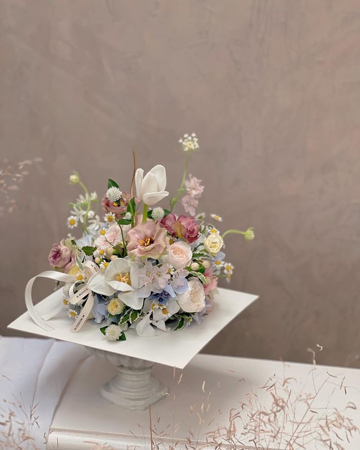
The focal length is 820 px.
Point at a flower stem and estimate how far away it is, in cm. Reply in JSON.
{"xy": [181, 185], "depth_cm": 142.4}
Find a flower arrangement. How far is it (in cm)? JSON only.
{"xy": [142, 255], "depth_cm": 118.2}
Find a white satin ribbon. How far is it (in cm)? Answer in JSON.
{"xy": [72, 300], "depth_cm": 122.0}
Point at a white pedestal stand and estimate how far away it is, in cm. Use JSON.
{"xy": [130, 382], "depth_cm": 127.2}
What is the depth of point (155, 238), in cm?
119.4
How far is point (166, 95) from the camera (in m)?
1.650
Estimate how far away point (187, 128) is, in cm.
166.4
